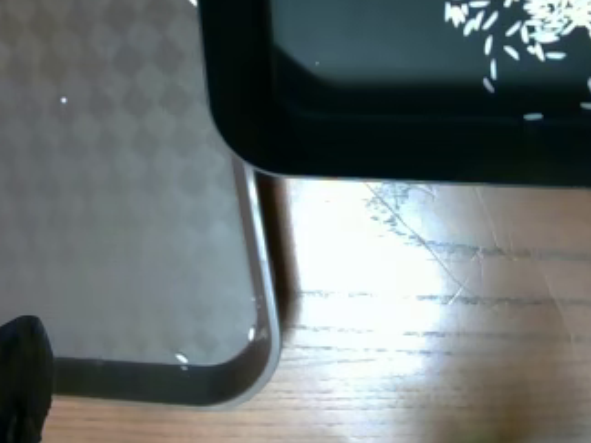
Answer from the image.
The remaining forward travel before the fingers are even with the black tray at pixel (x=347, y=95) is 14.2 centimeters.
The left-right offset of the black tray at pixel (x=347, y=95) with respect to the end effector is 0.5 centimeters to the right.
